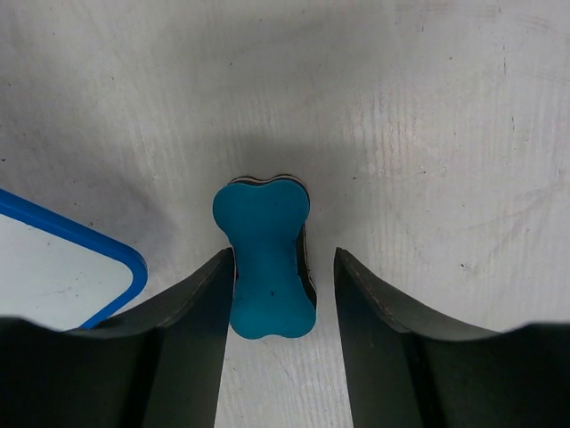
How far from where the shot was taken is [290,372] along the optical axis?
0.611 feet

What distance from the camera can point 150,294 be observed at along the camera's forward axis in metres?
0.18

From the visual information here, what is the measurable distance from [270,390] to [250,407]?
17 millimetres

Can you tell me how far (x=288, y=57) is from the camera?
5.63 inches

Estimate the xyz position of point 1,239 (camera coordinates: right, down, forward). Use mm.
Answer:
(-90, 7, 109)

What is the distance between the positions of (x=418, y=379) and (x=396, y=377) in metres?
0.01

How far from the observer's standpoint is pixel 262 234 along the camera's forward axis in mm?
143

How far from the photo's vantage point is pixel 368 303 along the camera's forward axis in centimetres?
8.9

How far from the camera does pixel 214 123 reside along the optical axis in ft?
0.50

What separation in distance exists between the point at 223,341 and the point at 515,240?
0.442 ft

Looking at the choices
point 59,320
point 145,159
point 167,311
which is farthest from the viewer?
point 145,159

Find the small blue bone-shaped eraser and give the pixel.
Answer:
(264, 259)

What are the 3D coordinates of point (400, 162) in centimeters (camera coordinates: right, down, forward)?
(5.0, -2.4, 15.1)

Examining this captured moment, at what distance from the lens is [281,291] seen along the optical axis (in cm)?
14.9

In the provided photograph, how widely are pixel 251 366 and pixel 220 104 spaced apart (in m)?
0.14

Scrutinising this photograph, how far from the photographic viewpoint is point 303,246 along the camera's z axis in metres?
0.16

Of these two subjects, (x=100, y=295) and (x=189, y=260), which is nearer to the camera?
(x=100, y=295)

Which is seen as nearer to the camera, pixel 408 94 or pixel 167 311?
pixel 167 311
